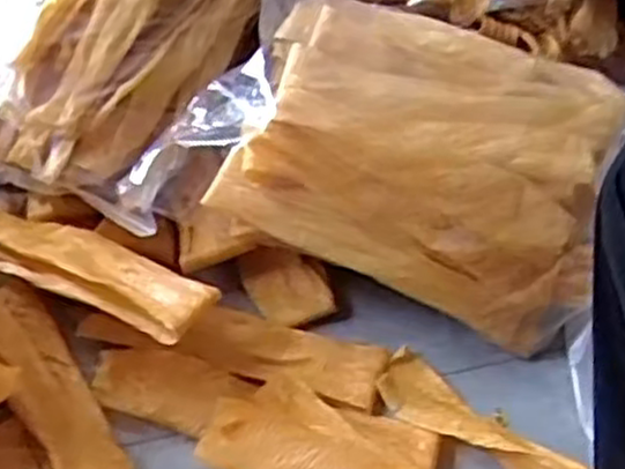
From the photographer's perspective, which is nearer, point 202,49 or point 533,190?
point 533,190

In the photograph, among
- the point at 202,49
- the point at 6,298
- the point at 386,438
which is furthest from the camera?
the point at 202,49

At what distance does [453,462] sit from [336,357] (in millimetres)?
157

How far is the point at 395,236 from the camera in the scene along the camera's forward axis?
855mm

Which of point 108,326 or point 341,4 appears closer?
point 108,326

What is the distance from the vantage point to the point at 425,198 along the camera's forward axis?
853 millimetres

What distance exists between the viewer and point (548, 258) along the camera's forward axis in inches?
33.31

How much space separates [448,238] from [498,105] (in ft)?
0.548

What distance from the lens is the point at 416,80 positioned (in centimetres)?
93.3

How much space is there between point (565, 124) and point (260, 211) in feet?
1.088

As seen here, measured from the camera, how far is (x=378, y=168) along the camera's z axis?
85.3cm

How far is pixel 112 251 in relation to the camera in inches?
35.00

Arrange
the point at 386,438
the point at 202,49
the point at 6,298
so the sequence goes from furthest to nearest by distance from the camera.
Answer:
the point at 202,49 > the point at 6,298 > the point at 386,438

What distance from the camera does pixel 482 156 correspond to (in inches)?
34.48

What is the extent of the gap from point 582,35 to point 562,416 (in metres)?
0.525

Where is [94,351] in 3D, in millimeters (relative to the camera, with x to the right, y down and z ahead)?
(-221, 119, 885)

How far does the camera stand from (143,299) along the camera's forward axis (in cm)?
83.7

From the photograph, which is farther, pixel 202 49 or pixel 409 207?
pixel 202 49

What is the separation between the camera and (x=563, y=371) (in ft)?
2.958

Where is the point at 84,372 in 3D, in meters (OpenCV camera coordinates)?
(-0.229, 0.139, 0.880)

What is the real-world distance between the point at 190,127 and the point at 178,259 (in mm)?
143

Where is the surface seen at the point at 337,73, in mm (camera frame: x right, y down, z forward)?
(27, -172, 931)

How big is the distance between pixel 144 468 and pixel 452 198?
1.283ft
